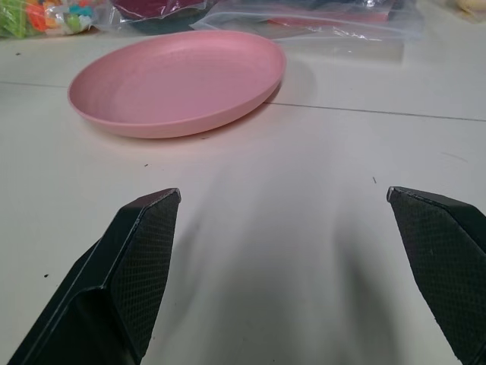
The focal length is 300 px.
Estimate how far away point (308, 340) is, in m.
0.125
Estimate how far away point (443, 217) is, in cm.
7.4
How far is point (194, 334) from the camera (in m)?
0.129
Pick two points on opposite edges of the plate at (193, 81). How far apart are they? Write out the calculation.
Physical size ≈ 18.5 cm
Opposite edges: (69, 101), (284, 68)
Apparent size = √((284 - 69)² + (101 - 68)²) = 218 px
